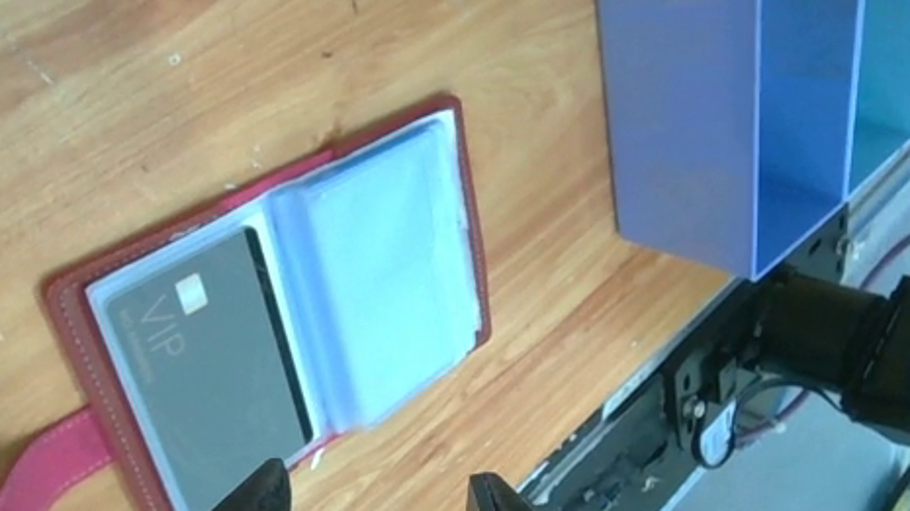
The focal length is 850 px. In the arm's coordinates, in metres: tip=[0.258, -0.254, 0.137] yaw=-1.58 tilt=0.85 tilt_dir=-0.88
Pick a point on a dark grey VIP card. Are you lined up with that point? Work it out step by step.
Dark grey VIP card: at (204, 349)
Spot straight below the gripper: (102, 316)
Gap right in the image ≈ 0.032 m
Gap up in the image ≈ -0.017 m
Image right, in the arm's axes = (cos(yaw), sin(yaw)) = (cos(-1.58), sin(-1.58)) = (-0.009, -1.000)
Image up, in the arm's axes = (-sin(yaw), cos(yaw)) = (1.000, -0.009)
Move = gap right * image right + gap up * image up = 0.032 * (-0.009, -1.000) + (-0.017) * (1.000, -0.009) = (-0.017, -0.032) m
New position = tip + move = (0.258, -0.254) + (-0.017, -0.032) = (0.241, -0.286) m
Length of the move = sqrt((-0.017)^2 + (-0.032)^2) = 0.036 m
Lined up (within 0.02 m)? 0.036 >= 0.02, so no
